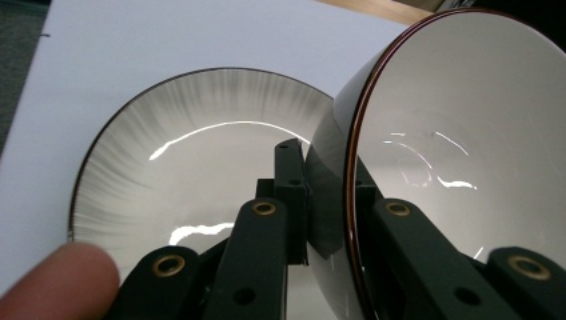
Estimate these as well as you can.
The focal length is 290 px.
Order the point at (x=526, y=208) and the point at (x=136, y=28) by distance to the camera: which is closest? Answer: the point at (x=526, y=208)
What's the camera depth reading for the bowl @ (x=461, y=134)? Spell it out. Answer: one hundred sixty-four millimetres
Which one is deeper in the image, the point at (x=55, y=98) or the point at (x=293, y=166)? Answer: the point at (x=55, y=98)
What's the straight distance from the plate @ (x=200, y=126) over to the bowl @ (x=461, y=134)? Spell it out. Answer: one hundred fifty-three millimetres
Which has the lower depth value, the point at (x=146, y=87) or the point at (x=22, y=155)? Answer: the point at (x=22, y=155)
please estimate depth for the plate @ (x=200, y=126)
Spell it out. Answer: one hundred seventy-eight millimetres
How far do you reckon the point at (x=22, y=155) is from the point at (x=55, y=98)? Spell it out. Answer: forty millimetres
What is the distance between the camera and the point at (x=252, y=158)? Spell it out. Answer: one hundred eighty-six millimetres
